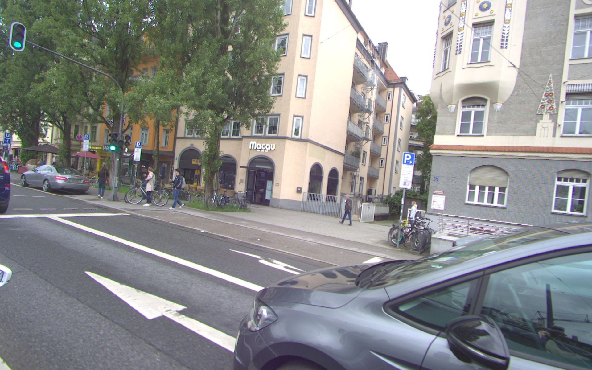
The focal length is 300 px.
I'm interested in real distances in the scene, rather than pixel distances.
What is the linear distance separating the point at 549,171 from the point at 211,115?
16.9 metres

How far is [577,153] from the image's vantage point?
14.8 m

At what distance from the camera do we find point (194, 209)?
15.0 metres

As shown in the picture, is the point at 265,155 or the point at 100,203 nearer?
the point at 100,203

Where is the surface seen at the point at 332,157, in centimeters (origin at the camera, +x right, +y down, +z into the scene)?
(307, -304, 2664)

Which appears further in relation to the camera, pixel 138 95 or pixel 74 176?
pixel 74 176

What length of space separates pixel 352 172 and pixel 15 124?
112ft

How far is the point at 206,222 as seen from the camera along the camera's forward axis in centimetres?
1125

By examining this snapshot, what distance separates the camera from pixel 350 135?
98.9 feet

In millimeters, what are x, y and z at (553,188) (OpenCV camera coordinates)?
(12936, -251, 15383)

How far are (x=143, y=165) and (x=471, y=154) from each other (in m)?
33.6

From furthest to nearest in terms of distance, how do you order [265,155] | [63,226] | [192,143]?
[192,143] > [265,155] > [63,226]

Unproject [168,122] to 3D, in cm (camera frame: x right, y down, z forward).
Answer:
(-560, -295, 1321)

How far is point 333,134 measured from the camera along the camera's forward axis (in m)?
26.3

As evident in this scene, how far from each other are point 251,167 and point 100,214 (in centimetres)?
1348

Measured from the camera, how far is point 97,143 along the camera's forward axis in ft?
127

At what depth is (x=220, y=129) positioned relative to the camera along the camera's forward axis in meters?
13.8

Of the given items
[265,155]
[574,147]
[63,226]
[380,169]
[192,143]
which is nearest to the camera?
[63,226]

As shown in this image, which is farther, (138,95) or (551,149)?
(551,149)

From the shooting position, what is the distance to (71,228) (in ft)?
24.4

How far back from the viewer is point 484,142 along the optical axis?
668 inches

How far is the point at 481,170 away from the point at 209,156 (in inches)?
600

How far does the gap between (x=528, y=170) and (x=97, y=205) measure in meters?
20.8
